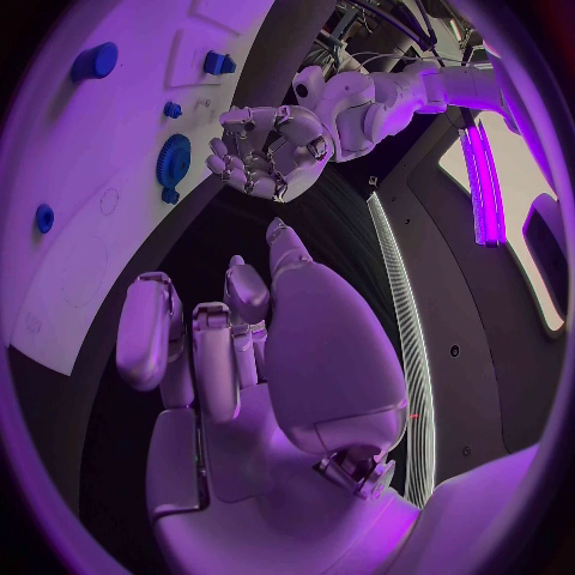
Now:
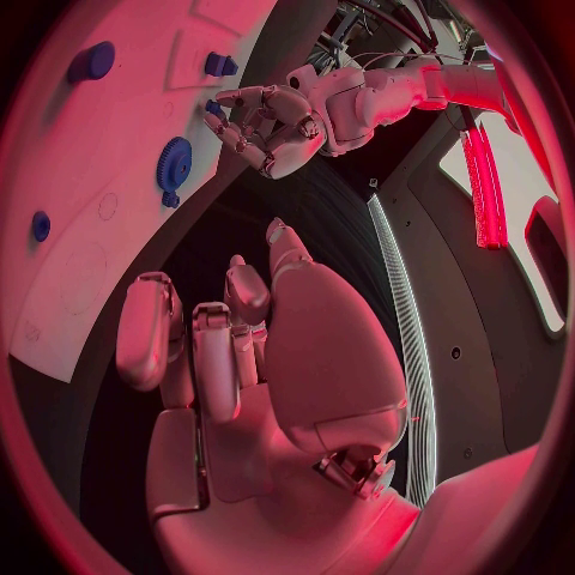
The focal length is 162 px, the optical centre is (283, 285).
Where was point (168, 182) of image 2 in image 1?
[167, 178]
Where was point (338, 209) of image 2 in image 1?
[337, 206]
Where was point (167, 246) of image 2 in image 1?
[166, 242]
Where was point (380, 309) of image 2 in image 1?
[379, 307]
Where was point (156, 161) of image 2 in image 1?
[156, 157]
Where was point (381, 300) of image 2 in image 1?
[381, 298]
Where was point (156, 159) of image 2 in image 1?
[156, 156]
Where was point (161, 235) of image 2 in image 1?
[160, 231]
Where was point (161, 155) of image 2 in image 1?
[160, 151]
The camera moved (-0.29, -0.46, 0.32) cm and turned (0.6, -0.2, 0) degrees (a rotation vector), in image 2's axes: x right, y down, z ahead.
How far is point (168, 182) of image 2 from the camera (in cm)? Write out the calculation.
In image 1: (167, 178)
Lens distortion: too large to triangulate
Depth ≈ 15.9 cm
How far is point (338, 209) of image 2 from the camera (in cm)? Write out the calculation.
In image 1: (337, 206)
Lens distortion: too large to triangulate
Depth ≈ 165.0 cm
